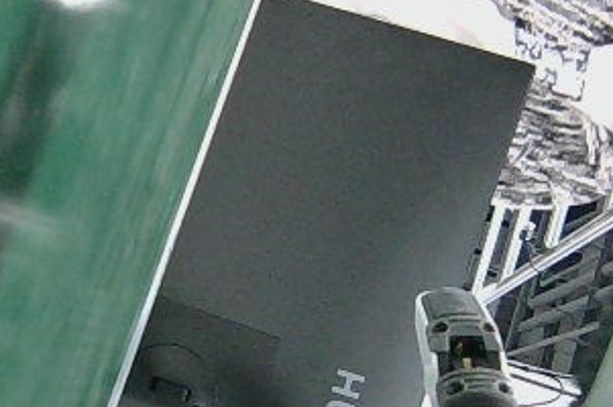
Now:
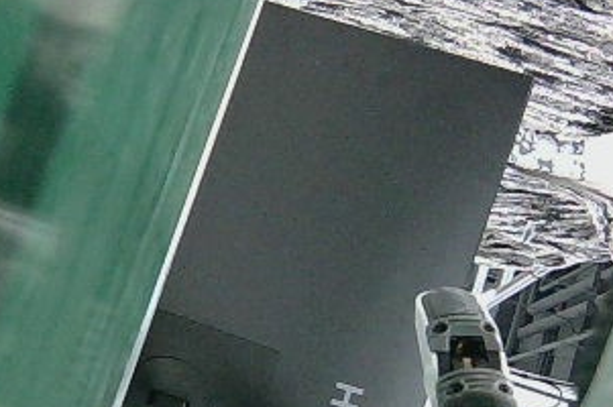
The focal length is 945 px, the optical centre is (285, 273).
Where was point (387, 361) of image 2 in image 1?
[388, 347]
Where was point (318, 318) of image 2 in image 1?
[319, 305]
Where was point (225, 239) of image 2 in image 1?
[226, 225]
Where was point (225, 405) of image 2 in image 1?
[225, 392]
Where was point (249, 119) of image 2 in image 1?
[250, 105]
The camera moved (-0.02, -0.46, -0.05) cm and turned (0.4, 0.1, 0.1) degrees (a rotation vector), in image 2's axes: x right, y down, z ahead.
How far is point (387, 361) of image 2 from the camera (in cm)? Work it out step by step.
In image 1: (388, 347)
Lens distortion: small
Without the rotation = (388, 347) rotated by (-0.4, -0.1, -0.1) degrees = (387, 353)
Shift in y = 353 - 361 = -8 px, too small to triangulate
Depth by eye ≈ 58.9 cm
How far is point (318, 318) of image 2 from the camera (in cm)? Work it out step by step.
In image 1: (319, 305)
Lens distortion: small
Without the rotation = (319, 305) rotated by (-0.4, -0.1, -0.1) degrees = (317, 312)
Shift in y = 312 - 318 = -6 px, too small to triangulate
Depth by eye ≈ 59.3 cm
